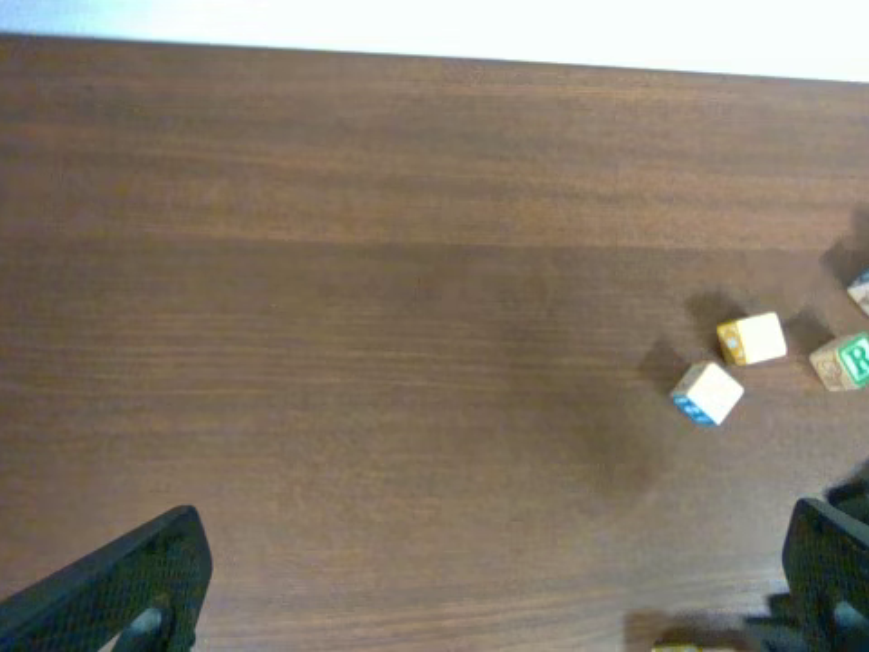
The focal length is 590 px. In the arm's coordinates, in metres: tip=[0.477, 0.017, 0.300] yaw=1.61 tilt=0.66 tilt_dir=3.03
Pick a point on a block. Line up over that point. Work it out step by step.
Block: pixel (706, 392)
Spot straight below the gripper: (445, 465)
Offset right in the picture ≈ 0.173 m
Offset up in the picture ≈ 0.050 m
Picture right, in the arm's axes = (cos(yaw), sin(yaw)) = (cos(1.61), sin(1.61)) = (-0.039, 0.999)
Picture up, in the arm's axes = (-sin(yaw), cos(yaw)) = (-0.999, -0.039)
Move = offset right × picture right + offset up × picture up = 0.173 × (-0.039, 0.999) + 0.050 × (-0.999, -0.039) = (-0.057, 0.171) m
Goal = tip + move = (0.477, 0.017) + (-0.057, 0.171) = (0.420, 0.188) m
Length of the move = √((-0.057)² + 0.171²) = 0.180 m
Lined up before moving (within 0.02 m)? 0.180 ≥ 0.02, so no
